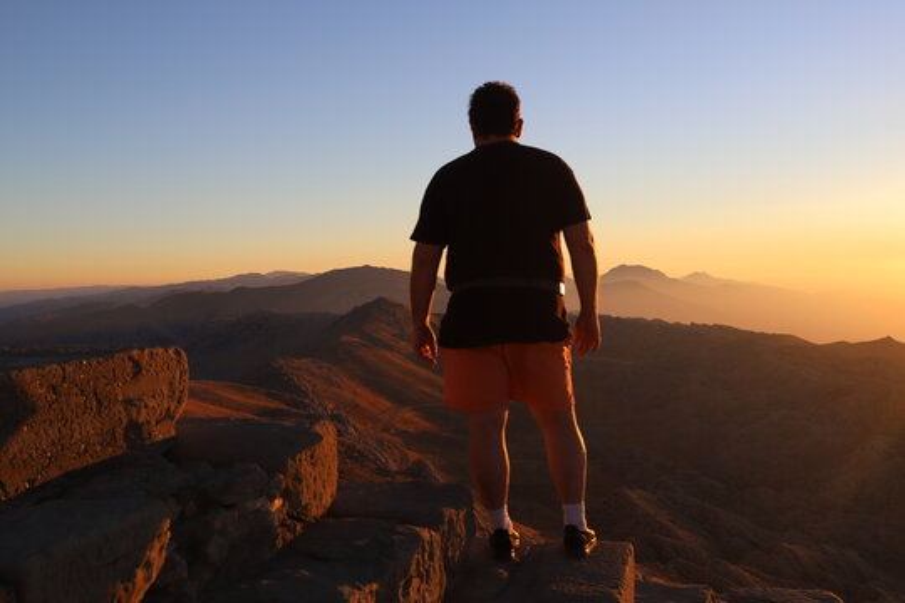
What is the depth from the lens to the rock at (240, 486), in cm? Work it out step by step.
Edge pixels: (204, 492), (268, 477)
True size across the view ~ 23.6 cm
Size in pixels = sqrt((268 - 204)**2 + (492 - 477)**2) = 66 px
Focal length ~ 700 px
Distance = focal length * true size / size in pixels = 700 * 23.6 / 66 = 250.3 cm
